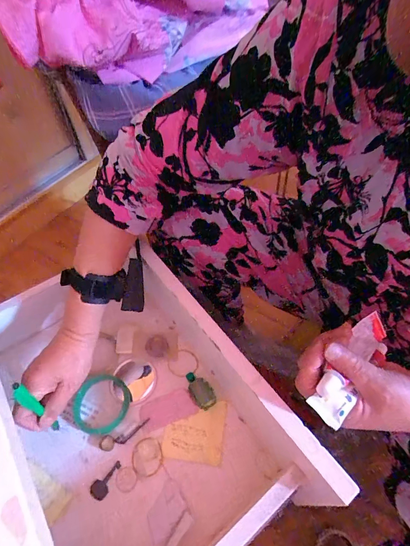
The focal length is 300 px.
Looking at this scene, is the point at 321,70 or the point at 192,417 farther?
the point at 192,417

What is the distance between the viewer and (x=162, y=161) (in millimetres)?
316

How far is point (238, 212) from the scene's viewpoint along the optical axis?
1.439ft

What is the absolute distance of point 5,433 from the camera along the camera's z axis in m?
0.252

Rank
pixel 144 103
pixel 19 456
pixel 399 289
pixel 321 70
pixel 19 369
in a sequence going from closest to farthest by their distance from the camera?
pixel 321 70 → pixel 19 456 → pixel 399 289 → pixel 19 369 → pixel 144 103

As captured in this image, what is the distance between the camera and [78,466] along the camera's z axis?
36.8cm

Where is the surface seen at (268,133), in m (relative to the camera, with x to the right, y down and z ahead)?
(0.058, -0.126, 0.271)

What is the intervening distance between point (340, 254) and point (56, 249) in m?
1.077

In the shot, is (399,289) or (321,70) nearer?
(321,70)

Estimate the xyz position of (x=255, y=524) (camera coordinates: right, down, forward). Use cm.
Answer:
(4.5, 22.7, 27.0)

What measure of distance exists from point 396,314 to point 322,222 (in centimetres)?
12.8

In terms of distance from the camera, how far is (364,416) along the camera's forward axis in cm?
24.9

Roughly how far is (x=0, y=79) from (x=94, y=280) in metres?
0.735

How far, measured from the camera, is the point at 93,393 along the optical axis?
1.385 ft

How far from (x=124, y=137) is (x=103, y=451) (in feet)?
1.243

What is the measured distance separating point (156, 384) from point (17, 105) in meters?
0.924

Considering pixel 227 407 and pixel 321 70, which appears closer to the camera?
pixel 321 70

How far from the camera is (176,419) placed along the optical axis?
0.398m

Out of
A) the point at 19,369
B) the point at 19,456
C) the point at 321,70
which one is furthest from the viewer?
the point at 19,369

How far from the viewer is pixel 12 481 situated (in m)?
0.233

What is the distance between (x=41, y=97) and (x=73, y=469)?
0.974 m

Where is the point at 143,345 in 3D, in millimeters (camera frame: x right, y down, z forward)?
(-95, 112, 460)

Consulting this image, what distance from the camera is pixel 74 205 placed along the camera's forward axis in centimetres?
119.2
